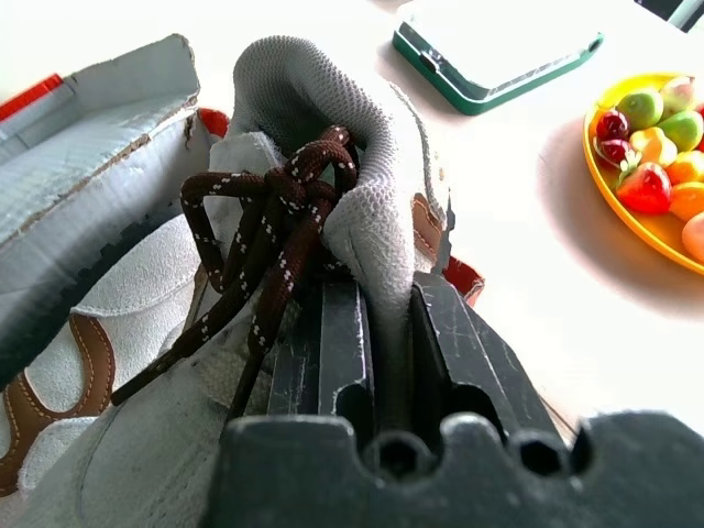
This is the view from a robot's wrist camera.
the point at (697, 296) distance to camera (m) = 0.280
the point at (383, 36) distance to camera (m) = 0.402
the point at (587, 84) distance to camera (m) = 0.388
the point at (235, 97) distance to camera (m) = 0.112
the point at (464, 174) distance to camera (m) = 0.319
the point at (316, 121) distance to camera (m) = 0.105
